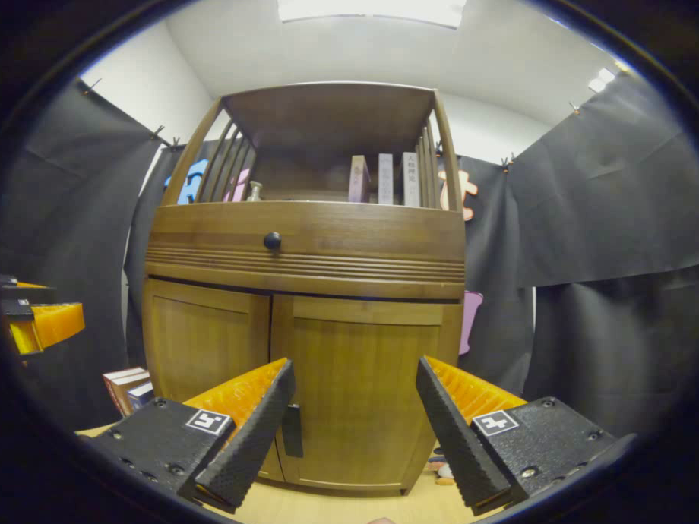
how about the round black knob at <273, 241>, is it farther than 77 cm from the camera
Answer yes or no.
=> No.
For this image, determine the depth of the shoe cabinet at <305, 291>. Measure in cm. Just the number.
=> 32.4
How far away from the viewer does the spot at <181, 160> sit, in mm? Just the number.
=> 408
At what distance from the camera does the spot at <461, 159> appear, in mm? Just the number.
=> 1084
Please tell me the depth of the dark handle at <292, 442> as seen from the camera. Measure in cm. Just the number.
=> 29.3
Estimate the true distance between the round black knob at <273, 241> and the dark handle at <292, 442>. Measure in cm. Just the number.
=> 37.5
